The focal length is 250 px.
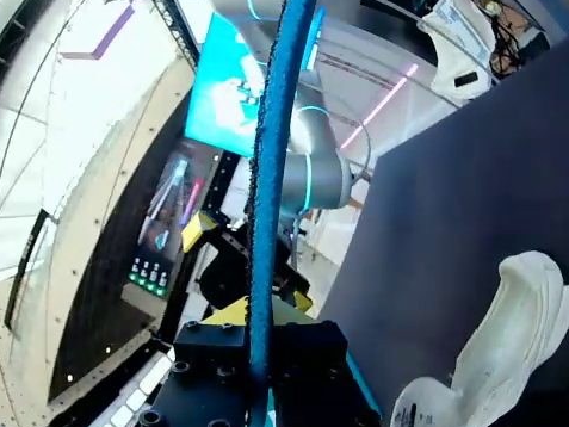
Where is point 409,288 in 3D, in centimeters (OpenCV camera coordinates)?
(26.8, 15.9, 47.3)

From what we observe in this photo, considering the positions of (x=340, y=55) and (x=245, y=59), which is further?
(x=340, y=55)

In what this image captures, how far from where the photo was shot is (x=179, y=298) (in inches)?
251.44

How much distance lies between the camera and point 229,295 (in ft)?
0.93

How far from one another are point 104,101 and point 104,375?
6.66m

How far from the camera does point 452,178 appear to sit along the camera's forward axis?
442 millimetres

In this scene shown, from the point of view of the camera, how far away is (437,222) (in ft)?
1.51

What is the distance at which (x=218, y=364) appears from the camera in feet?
0.22

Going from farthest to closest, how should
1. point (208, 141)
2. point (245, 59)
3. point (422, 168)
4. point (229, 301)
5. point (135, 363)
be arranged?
point (135, 363), point (208, 141), point (245, 59), point (422, 168), point (229, 301)

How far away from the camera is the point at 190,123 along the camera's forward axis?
148.9 centimetres

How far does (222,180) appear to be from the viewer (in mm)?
6334

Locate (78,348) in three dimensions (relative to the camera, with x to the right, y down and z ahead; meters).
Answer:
(-5.075, 3.574, 4.073)

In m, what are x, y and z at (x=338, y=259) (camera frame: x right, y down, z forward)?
(0.773, 0.658, 3.528)

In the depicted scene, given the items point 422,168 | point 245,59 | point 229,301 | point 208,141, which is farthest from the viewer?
point 208,141

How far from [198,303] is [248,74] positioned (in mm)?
6566

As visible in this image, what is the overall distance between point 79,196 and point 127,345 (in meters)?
4.52

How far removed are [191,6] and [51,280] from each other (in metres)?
5.63

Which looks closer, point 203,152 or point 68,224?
point 68,224

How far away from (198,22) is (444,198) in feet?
12.33

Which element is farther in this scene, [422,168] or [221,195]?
[221,195]

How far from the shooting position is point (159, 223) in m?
6.14

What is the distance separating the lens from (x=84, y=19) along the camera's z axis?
1221 millimetres

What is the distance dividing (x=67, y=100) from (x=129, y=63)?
59.54 inches
